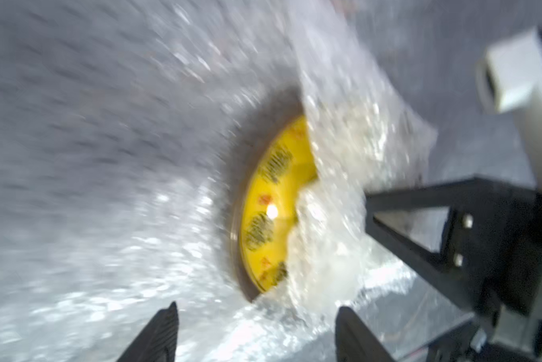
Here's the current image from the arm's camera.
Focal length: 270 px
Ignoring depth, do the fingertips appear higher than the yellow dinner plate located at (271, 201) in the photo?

no

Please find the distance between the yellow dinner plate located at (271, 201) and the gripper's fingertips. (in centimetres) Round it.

8 centimetres

